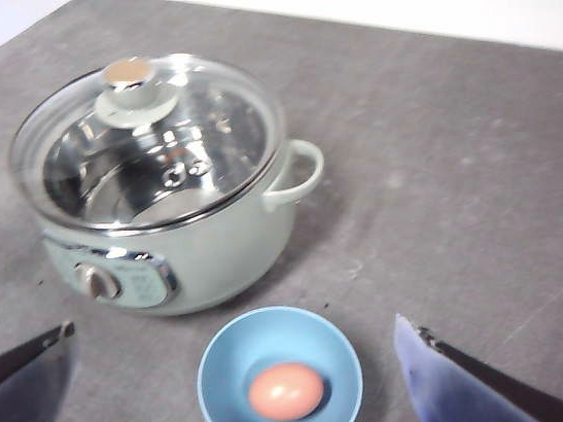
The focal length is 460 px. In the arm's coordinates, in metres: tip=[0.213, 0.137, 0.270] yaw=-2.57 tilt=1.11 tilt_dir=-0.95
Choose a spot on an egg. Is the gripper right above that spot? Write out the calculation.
Egg: pixel (286, 392)
Where the gripper would land: below the picture
Error right in the picture ≈ 0.017 m
Error up in the picture ≈ 0.085 m
Picture right, in the arm's axes = (cos(yaw), sin(yaw)) = (cos(-2.57), sin(-2.57)) = (-0.841, -0.541)
Picture up, in the arm's axes = (-sin(yaw), cos(yaw)) = (0.541, -0.841)
Move = error right × picture right + error up × picture up = 0.017 × (-0.841, -0.541) + 0.085 × (0.541, -0.841) = (0.032, -0.081) m
Target = tip + move = (0.213, 0.137) + (0.032, -0.081) = (0.245, 0.056) m
Length of the move = √(0.032² + (-0.081)²) = 0.087 m
Lined up (within 0.02 m)? 0.087 ≥ 0.02, so no
